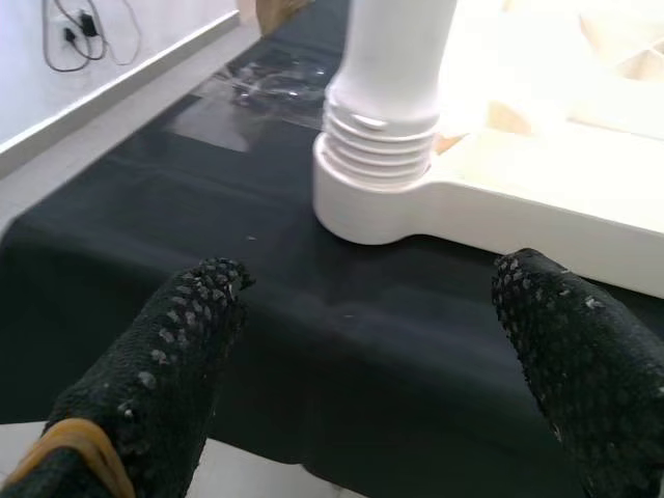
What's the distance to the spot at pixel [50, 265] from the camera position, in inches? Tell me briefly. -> The spot at pixel [50, 265] has a depth from the camera of 7.2 in.
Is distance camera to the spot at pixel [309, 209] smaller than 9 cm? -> no
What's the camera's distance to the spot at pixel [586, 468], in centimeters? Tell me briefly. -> Relative to the camera, the spot at pixel [586, 468] sits at a depth of 6.5 cm.
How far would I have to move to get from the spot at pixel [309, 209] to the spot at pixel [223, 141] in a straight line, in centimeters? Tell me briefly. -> Straight-line distance, the spot at pixel [309, 209] to the spot at pixel [223, 141]: 7.4 cm.
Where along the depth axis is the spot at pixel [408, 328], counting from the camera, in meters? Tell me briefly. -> The spot at pixel [408, 328] is at a depth of 0.164 m.
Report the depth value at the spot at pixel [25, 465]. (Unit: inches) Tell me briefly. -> The distance from the camera to the spot at pixel [25, 465] is 2.0 in.
